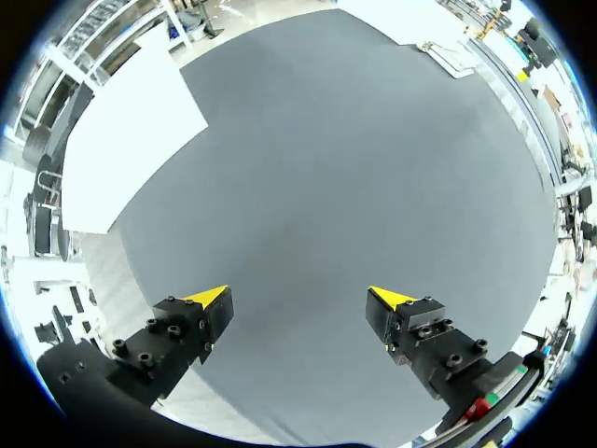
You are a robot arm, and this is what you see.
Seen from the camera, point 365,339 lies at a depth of 27.2 centimeters.
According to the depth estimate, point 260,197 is 30.5 centimeters from the camera.
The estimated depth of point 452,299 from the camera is 26.8 centimeters.
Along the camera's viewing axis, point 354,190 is 30.0 centimeters out.
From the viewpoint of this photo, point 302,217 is 29.9 centimeters away.
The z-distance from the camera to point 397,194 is 29.6 centimeters.
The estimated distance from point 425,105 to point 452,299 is 40.7 centimeters.
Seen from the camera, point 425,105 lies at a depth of 31.3 centimeters.
